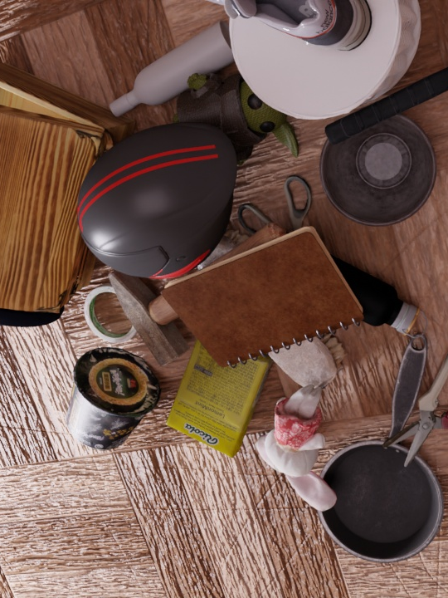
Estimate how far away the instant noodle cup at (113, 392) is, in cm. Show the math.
Opposite edges: (109, 346), (109, 449)
True span across the view ≈ 16.0 cm
Span in pixels = 449 - 346 = 103 px
Focal length ≈ 760 px
Distance from the camera = focal length × true span / span in pixels = 760 × 16.0 / 103 = 118.1 cm
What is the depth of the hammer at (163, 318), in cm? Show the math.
Opposite edges: (112, 287), (285, 232)
True span across the view ≈ 25.2 cm
Span in pixels = √((285 - 112)² + (287 - 232)²) = 182 px
Distance from the camera = focal length × true span / span in pixels = 760 × 25.2 / 182 = 105.2 cm
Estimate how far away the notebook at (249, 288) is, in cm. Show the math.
Opposite edges: (191, 331), (340, 270)
True span across the view ≈ 21.3 cm
Span in pixels = √((340 - 191)² + (331 - 270)²) = 161 px
Distance from the camera = focal length × true span / span in pixels = 760 × 21.3 / 161 = 100.5 cm
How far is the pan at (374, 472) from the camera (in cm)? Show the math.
Opposite edges: (411, 337), (431, 540)
True span across the view ≈ 29.8 cm
Span in pixels = √((431 - 411)² + (540 - 337)²) = 204 px
Distance from the camera = focal length × true span / span in pixels = 760 × 29.8 / 204 = 111.0 cm
